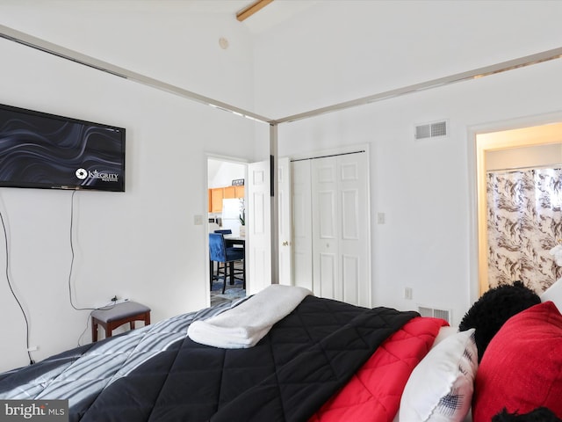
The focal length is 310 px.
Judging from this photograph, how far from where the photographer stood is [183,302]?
3557 mm

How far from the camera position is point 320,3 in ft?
12.8

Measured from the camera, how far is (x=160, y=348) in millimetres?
1388

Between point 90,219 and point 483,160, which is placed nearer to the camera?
point 90,219

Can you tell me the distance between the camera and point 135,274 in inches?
123

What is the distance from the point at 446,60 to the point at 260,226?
285cm

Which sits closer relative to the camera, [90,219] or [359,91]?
[90,219]

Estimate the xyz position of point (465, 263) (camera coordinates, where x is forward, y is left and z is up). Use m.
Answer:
(2.95, -1.77, -0.50)

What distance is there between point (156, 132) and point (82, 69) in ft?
2.71

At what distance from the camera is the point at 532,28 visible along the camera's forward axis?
265cm

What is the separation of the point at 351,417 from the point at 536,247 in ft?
14.0

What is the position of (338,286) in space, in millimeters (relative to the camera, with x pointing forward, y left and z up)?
(3791, -707, -923)

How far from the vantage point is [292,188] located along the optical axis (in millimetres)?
4223

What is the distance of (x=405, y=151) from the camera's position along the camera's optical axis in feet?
10.8

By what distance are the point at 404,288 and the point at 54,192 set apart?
3.43 meters

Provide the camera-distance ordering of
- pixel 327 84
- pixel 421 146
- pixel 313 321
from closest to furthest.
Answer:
pixel 313 321 → pixel 421 146 → pixel 327 84

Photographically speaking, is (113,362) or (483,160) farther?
(483,160)

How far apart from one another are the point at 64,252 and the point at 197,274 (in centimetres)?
142

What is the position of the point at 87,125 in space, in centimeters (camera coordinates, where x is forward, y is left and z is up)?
(270, 169, 75)

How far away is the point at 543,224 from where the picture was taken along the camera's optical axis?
387cm

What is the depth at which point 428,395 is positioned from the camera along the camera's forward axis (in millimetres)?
802

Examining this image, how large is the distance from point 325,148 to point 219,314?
9.02 ft

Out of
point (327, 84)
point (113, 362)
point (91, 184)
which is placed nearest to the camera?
point (113, 362)
